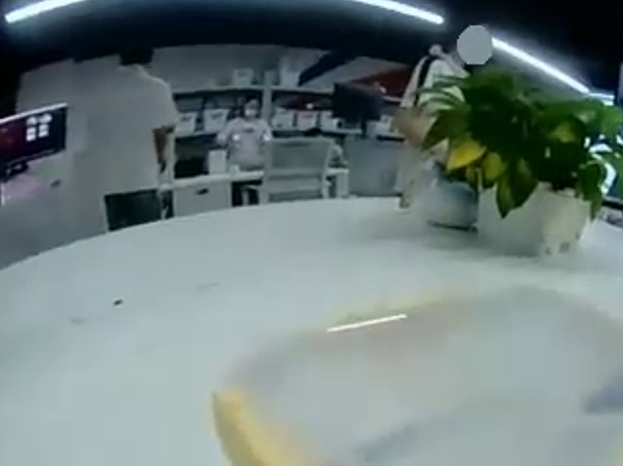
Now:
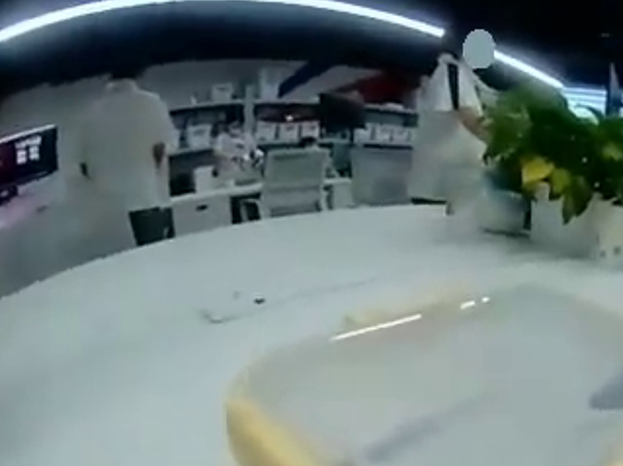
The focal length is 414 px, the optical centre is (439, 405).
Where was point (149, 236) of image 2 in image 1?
[144, 217]
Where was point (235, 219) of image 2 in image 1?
[235, 203]
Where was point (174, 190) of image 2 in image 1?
[180, 172]
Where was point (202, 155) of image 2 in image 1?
[213, 138]
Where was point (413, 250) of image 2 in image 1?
[320, 244]
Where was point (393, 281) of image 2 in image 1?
[256, 279]
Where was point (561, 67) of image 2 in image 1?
[584, 71]
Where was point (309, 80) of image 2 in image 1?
[332, 70]
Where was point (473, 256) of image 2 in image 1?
[381, 251]
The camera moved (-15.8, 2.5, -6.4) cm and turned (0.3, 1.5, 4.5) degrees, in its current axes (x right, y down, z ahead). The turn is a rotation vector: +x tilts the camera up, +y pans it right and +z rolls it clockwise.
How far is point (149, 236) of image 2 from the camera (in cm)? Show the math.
In image 1: (144, 217)
Lens distortion: too large to triangulate
Depth by eye ≈ 160.7 cm
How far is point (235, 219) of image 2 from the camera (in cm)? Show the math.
In image 1: (235, 203)
Lens distortion: too large to triangulate
Depth by eye ≈ 239.9 cm
